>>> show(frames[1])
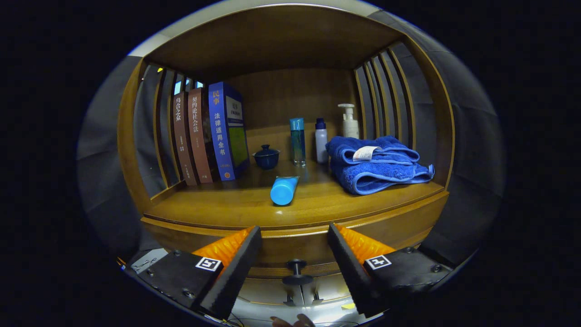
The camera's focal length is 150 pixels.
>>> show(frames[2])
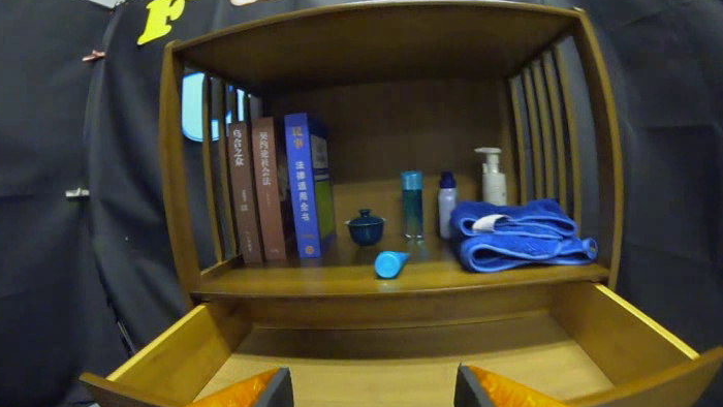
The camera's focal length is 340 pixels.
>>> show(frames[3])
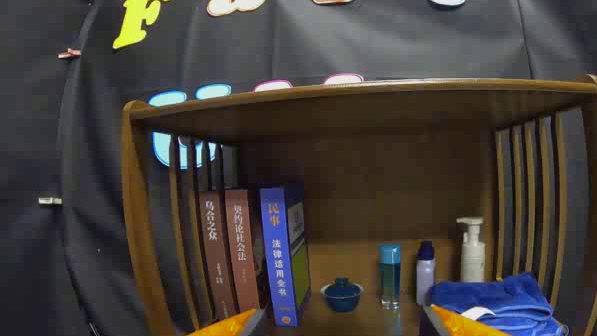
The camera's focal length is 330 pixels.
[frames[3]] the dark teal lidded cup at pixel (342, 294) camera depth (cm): 53.4
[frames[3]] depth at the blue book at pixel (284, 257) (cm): 49.9
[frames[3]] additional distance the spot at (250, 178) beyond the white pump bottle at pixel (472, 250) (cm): 17.9
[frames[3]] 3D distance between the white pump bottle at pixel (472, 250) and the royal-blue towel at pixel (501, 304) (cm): 19.2
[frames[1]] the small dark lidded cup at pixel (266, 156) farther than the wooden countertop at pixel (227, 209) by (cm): 17.5
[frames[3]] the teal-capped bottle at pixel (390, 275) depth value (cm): 54.0
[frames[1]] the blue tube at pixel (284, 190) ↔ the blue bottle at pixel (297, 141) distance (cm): 23.5
